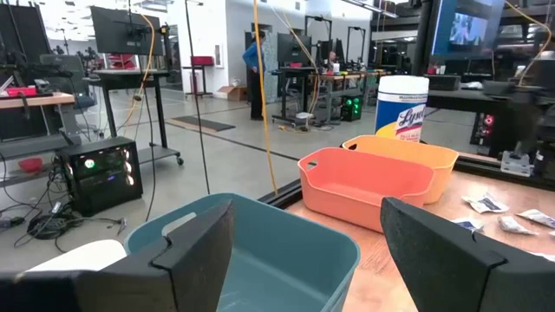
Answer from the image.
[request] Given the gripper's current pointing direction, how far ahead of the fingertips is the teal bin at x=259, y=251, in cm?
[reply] 19.1 cm.
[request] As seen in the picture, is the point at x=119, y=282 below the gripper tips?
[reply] Yes.
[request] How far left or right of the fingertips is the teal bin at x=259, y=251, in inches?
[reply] 1.4 in to the left.
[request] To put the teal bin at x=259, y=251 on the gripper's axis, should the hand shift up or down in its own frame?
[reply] Down.
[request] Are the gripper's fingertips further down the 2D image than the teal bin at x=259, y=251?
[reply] No.
